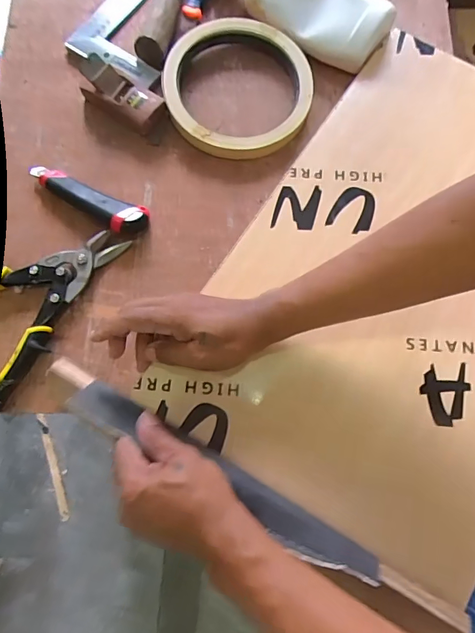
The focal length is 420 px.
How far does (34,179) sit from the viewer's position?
0.508 m

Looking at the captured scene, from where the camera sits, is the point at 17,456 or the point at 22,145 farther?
the point at 17,456

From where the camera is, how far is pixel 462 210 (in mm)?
291

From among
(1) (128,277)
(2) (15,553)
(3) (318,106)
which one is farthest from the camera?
(2) (15,553)

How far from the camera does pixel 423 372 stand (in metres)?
0.431

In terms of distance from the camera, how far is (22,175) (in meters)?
0.515

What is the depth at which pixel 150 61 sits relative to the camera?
0.545 metres

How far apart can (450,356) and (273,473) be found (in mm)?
218

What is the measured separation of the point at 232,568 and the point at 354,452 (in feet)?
0.554

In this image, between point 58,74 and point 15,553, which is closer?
point 58,74

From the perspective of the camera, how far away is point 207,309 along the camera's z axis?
383mm

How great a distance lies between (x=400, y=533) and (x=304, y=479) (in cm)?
9.5

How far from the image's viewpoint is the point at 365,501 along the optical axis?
1.293 feet

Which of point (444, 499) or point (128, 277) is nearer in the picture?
point (444, 499)

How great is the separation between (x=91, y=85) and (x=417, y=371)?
0.502m

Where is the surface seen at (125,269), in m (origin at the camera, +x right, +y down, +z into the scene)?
(-0.131, -0.055, 0.490)

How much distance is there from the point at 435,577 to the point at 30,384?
0.429 metres

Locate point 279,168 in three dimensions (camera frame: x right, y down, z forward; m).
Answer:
(0.053, -0.186, 0.528)

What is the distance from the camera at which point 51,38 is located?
57.0 centimetres

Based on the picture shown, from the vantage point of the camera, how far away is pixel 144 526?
32.8 centimetres

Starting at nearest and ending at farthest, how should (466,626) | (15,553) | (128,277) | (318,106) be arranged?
(466,626) → (128,277) → (318,106) → (15,553)

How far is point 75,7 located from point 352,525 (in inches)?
28.77

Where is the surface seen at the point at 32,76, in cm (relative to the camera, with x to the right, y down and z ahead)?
(-26.9, -31.5, 55.3)
